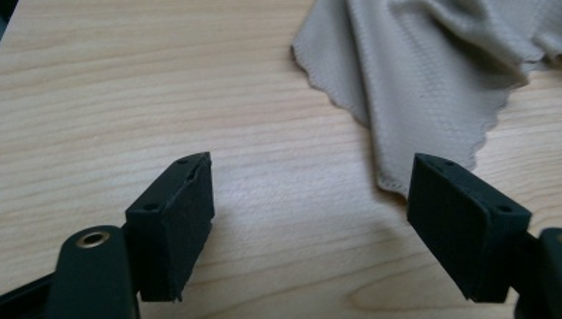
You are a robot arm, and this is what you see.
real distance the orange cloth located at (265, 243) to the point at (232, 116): No orange cloth in this image.
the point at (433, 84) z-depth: 5.6 in.
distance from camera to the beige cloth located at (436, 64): 5.9 in.
